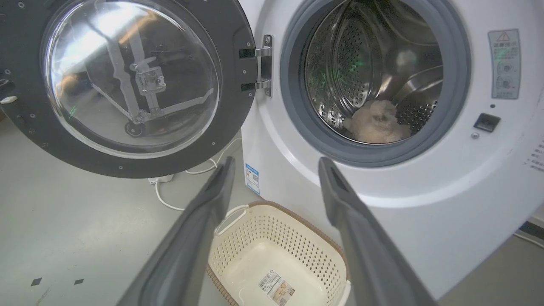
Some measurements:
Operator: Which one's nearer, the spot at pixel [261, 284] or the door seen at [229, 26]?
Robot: the door seen at [229, 26]
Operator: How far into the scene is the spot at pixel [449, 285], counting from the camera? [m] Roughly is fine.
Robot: ~0.37 m
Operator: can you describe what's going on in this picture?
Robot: a white front-loading washing machine stands with its round door swung open, and there's a pale, soft-looking item inside the metal drum. a cream basket with a brown rim sits on the grey floor below, and two dark gripper fingers reach in from the bottom of the view.
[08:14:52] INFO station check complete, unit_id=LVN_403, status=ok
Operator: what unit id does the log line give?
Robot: the unit id is LVN_403.
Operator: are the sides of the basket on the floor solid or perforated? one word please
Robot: perforated
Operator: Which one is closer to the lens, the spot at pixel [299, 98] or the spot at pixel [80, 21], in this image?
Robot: the spot at pixel [80, 21]
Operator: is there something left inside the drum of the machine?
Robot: yes, there's a pale, soft-looking item in the drum.
